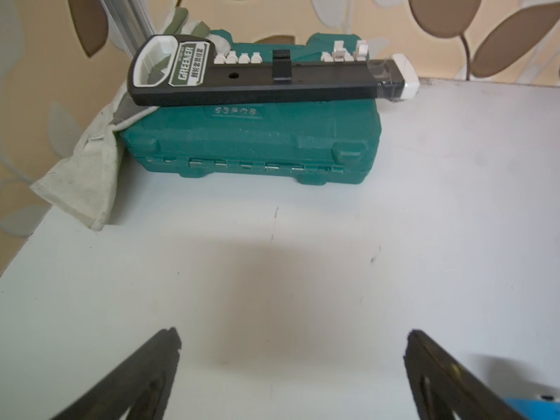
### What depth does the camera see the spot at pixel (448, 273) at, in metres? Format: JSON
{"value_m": 0.19}

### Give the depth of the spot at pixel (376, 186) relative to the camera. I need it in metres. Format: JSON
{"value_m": 0.24}

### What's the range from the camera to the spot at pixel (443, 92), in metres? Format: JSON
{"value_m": 0.31}

